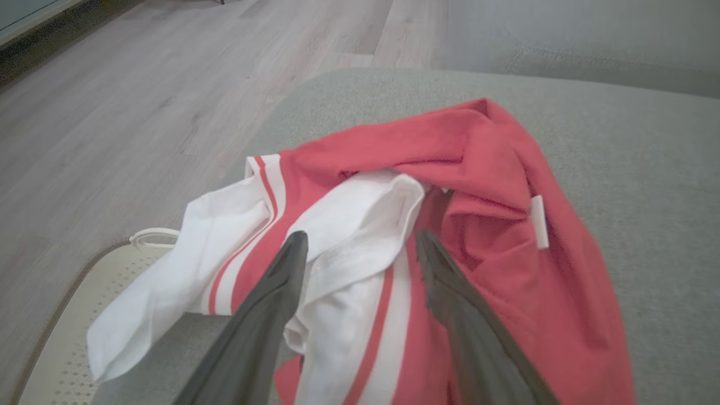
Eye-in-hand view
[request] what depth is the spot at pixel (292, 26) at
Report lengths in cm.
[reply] 120.8 cm
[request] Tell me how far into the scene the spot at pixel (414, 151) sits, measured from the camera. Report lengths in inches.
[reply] 5.3 in
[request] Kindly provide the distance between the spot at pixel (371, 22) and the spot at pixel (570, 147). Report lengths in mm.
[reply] 1289 mm
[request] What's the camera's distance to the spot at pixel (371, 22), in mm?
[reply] 1197 mm
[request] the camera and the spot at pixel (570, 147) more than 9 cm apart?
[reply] yes
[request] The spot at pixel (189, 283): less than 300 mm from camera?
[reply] yes
